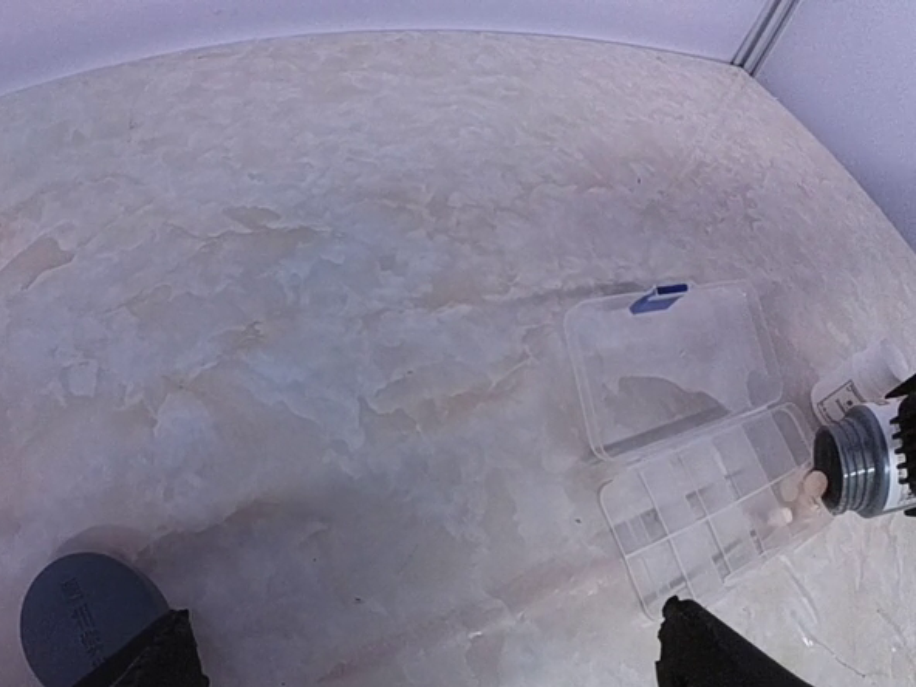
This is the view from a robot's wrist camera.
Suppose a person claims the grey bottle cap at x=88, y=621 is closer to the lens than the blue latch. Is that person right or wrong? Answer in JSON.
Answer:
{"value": "right"}
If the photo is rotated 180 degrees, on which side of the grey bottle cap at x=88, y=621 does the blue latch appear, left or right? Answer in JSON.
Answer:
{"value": "left"}
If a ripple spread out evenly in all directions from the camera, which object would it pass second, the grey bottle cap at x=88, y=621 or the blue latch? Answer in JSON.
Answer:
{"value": "the blue latch"}
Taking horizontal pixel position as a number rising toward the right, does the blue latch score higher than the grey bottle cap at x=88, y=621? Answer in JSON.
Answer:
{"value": "yes"}
